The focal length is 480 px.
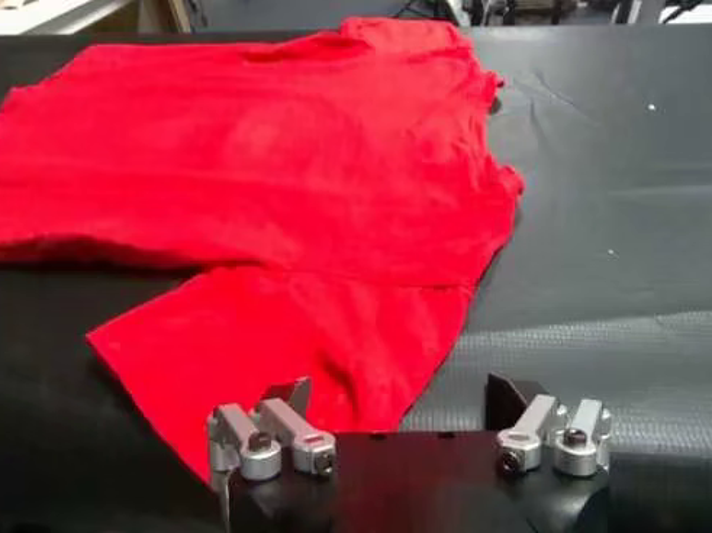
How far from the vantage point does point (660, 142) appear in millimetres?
380

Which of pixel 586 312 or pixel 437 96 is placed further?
pixel 437 96

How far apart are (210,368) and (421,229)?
0.153 meters

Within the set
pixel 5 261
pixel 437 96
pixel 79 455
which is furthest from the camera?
pixel 437 96

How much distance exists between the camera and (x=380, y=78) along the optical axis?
0.490 metres

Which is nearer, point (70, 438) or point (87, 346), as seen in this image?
point (70, 438)

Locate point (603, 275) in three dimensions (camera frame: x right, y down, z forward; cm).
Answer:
(14.7, 0.6, 27.6)

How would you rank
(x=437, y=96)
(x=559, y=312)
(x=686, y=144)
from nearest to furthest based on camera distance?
(x=559, y=312) → (x=686, y=144) → (x=437, y=96)

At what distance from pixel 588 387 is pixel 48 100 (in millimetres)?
546

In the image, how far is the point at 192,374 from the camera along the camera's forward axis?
236 millimetres

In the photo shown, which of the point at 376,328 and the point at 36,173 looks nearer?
the point at 376,328

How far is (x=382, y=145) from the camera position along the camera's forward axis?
1.253 ft

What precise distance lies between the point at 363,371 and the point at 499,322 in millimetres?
82

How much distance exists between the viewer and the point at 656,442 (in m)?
0.201

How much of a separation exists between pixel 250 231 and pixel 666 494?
0.860ft

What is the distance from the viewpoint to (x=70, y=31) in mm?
958

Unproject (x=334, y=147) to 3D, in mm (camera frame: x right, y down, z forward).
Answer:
(-17, -95, 387)

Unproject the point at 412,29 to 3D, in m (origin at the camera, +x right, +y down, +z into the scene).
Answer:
(0.070, -0.293, 0.592)

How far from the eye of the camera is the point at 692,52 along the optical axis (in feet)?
1.666

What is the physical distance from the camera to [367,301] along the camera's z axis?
26.8 centimetres

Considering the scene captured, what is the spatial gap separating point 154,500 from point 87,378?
0.076 meters

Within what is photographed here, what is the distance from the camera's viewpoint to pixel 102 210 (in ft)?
1.116

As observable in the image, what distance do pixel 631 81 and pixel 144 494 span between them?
1.740 feet
